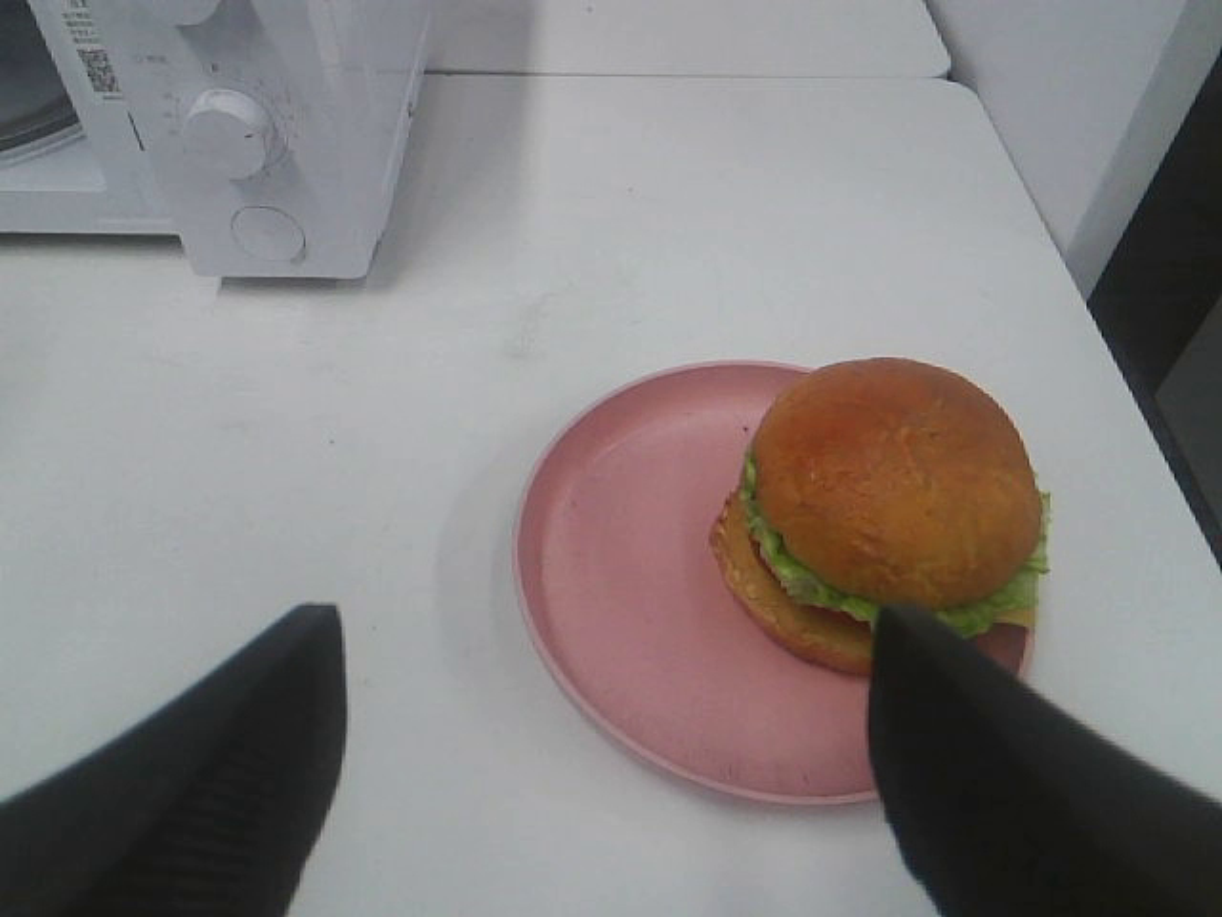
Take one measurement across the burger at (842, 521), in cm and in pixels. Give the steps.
Actual span ~ 12.3 cm
Edge pixels: (717, 558), (1030, 466)
Apparent span = sqrt((1030 - 717)**2 + (558 - 466)**2) = 326 px
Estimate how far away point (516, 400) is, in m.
0.482
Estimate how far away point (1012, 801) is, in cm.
8.7
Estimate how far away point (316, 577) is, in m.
0.411
